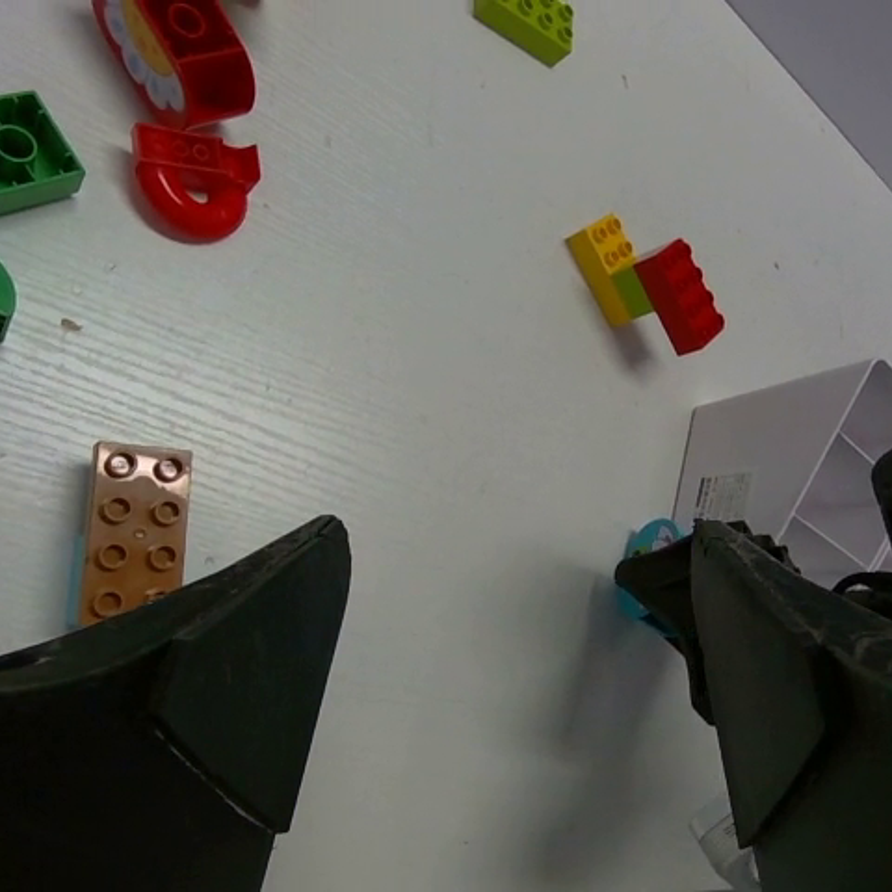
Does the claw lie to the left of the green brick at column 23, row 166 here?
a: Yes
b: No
b: No
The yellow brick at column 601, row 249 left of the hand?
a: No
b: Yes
a: No
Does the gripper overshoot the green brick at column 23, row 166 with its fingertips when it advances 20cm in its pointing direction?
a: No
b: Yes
b: Yes
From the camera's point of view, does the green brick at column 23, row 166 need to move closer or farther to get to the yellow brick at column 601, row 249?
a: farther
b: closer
a: farther
